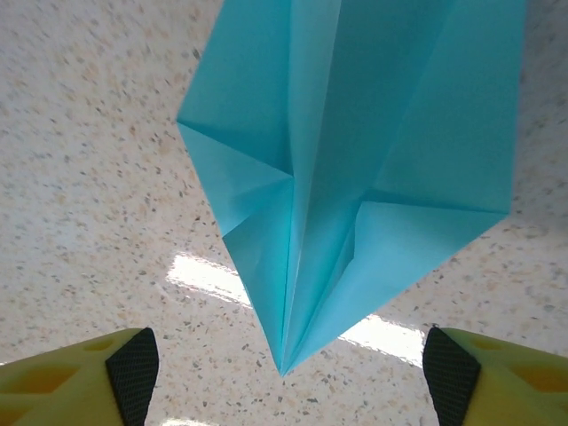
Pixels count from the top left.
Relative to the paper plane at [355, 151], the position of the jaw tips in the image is lower.
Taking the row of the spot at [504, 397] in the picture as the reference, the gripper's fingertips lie above it.
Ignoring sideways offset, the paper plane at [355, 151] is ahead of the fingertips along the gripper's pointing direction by 0.061 m.
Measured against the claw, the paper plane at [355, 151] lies right.
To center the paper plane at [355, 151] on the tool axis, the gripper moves 0.025 m right and 0.036 m up.
